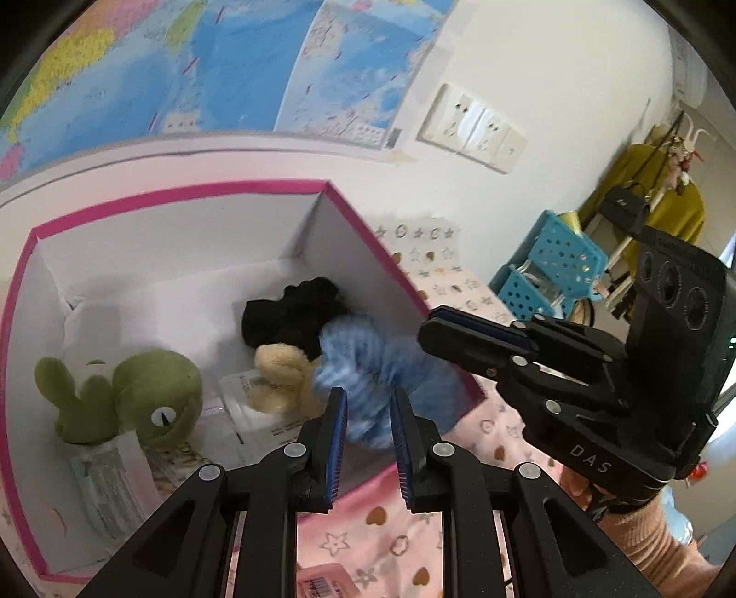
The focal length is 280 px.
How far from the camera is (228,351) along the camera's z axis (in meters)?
0.22

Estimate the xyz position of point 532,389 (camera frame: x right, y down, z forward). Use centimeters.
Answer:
(6.4, 2.6, 9.6)

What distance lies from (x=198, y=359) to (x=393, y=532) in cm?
21.2

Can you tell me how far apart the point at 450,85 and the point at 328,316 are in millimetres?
304

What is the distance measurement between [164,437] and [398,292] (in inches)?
7.49

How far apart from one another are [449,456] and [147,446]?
169mm

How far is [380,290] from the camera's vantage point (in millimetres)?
228

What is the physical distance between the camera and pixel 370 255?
22.8cm

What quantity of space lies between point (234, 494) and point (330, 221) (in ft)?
0.80

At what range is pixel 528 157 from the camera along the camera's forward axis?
0.42 meters

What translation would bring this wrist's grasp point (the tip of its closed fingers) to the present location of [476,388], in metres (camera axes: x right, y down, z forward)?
(0.070, 0.008, 0.041)

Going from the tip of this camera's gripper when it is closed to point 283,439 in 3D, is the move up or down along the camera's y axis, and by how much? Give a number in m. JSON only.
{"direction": "down", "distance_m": 0.050}

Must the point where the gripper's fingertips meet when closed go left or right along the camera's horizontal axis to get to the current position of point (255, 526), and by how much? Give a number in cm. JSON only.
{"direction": "left", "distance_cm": 2.5}

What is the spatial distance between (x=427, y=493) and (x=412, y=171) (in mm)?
372

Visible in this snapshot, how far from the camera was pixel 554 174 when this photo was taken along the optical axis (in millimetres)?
511

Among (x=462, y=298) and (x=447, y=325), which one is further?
(x=462, y=298)

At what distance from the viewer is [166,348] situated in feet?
0.65

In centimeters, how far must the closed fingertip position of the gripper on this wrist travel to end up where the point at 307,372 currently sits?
6.3

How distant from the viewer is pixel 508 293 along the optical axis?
81.3 centimetres

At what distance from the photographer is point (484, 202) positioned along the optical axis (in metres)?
0.47

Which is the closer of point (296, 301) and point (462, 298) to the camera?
point (296, 301)

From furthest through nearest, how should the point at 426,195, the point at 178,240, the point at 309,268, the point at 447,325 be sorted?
the point at 426,195
the point at 309,268
the point at 178,240
the point at 447,325

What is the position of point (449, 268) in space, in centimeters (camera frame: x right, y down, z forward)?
(13.6, -9.2, 45.9)

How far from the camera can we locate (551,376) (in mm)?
99

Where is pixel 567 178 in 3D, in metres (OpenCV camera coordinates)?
(0.543, -0.397, 0.558)

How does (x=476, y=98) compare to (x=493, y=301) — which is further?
(x=493, y=301)

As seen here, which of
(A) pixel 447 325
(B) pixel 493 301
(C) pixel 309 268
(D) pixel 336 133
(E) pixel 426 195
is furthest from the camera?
(B) pixel 493 301
